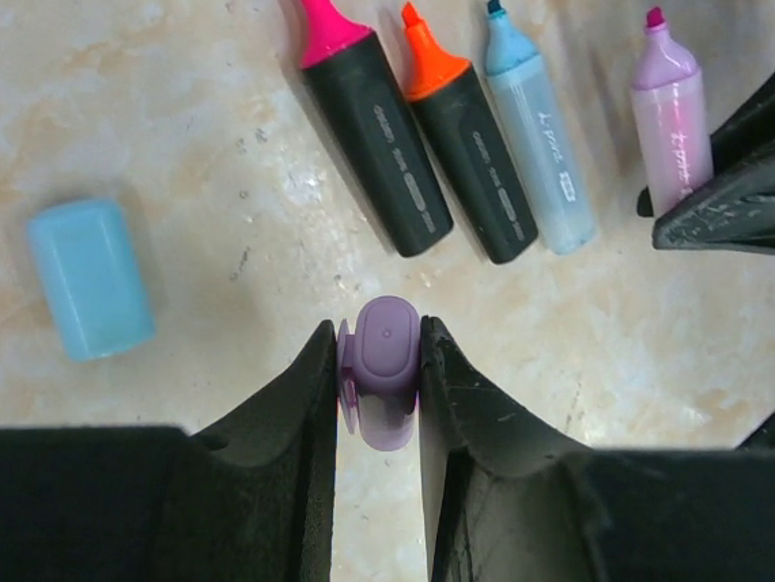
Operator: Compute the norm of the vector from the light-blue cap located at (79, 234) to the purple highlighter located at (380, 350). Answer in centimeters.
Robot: About 8 cm.
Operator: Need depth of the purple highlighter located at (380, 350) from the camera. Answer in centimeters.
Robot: Around 12 cm.
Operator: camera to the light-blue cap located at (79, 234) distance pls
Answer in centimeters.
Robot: 15 cm from the camera.
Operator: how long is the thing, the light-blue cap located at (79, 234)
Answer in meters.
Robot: My estimate is 0.04 m.
